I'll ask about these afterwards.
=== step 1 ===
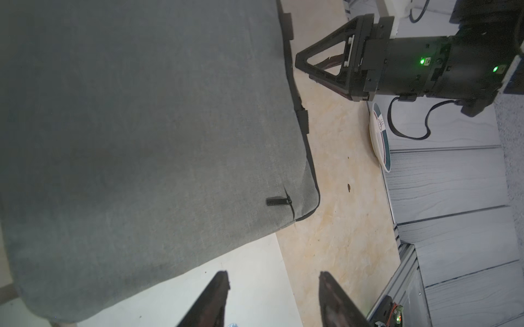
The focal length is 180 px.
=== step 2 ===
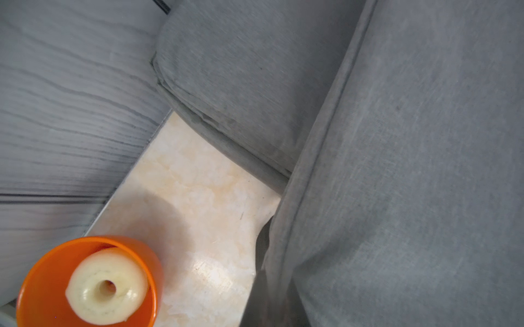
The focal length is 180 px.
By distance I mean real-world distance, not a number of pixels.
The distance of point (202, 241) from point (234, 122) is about 14.6 cm.
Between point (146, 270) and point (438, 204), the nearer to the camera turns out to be point (438, 204).
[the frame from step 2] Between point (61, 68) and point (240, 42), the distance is 12.8 cm.
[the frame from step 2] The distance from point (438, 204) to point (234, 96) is 14.2 cm.
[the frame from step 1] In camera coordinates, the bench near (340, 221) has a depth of 38.6 cm.
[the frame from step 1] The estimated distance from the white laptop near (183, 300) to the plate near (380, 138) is 51.8 cm.
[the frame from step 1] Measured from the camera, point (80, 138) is 13.5 cm away.
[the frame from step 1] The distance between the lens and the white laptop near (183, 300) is 20.0 cm.
